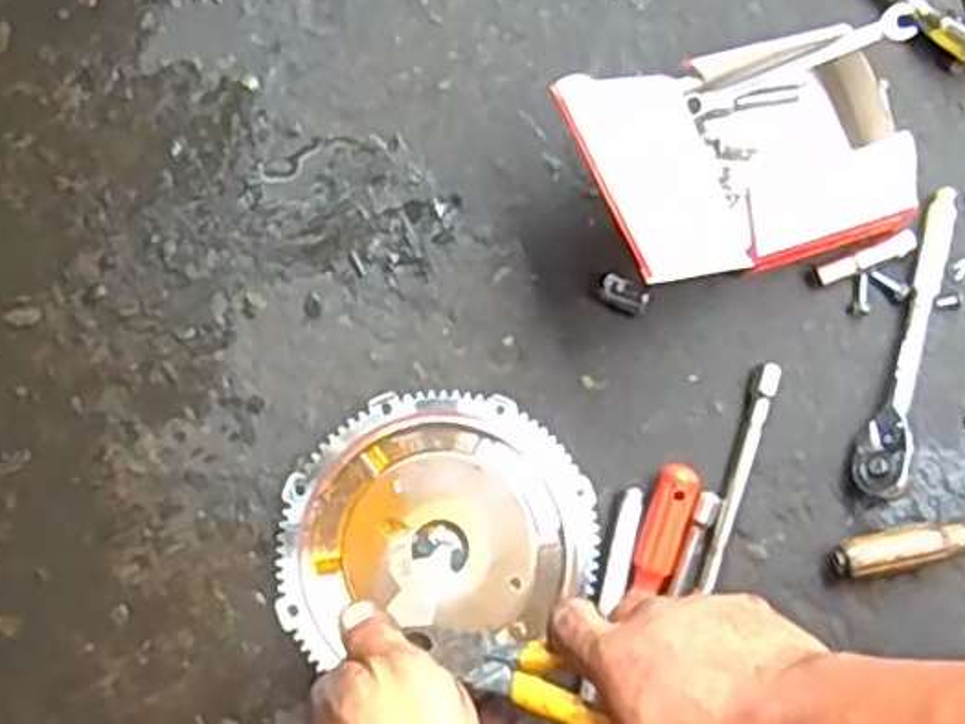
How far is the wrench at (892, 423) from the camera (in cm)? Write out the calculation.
Edge pixels: (936, 191), (875, 500)
True size parallel to the image plane ≈ 19.5 cm
Size in the image = sqrt((936 - 875)^2 + (500 - 191)^2) = 315 px
Focal length ≈ 1070 px
Distance = focal length * true size / size in the image = 1070 * 19.5 / 315 = 66.2 cm
